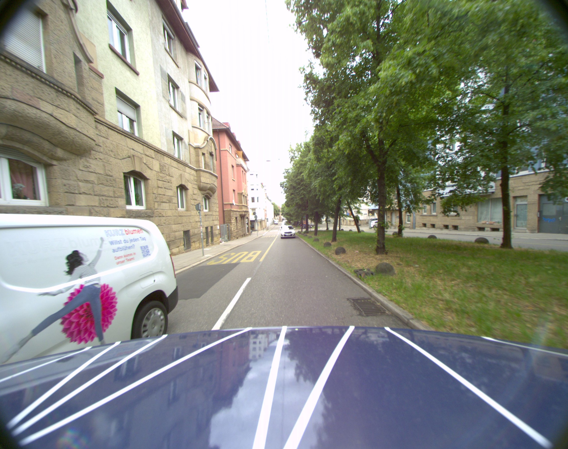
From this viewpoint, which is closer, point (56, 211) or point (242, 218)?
point (56, 211)

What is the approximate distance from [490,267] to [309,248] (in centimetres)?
972

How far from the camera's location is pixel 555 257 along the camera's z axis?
5.63 meters

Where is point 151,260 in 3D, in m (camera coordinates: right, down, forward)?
(-1.95, 0.49, 2.92)

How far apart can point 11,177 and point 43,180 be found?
561 millimetres

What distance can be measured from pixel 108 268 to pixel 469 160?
9.81m

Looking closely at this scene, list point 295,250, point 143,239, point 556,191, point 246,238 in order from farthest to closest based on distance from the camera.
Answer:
point 246,238 > point 295,250 > point 556,191 > point 143,239

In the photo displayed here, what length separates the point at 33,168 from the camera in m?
5.40

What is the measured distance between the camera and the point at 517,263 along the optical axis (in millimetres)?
5597

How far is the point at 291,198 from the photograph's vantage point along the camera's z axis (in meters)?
20.1

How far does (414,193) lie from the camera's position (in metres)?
11.5

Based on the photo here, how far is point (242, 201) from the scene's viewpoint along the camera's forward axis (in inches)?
1150

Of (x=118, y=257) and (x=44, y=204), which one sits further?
(x=44, y=204)

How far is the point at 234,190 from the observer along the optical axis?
27.6 metres

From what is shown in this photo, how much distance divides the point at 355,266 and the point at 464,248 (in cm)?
536

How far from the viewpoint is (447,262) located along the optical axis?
5.95 metres

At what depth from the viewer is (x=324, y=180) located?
1397 centimetres

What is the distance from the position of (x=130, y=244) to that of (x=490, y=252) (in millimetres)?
10809

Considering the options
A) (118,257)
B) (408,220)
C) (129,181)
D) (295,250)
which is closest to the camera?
(118,257)

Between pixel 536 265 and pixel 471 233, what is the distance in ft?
53.1

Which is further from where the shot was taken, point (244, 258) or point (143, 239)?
point (244, 258)

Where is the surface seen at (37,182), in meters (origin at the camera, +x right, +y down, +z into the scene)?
(-6.87, -1.24, 5.54)

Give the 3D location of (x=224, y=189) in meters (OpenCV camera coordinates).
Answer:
(-7.43, -4.62, 24.45)
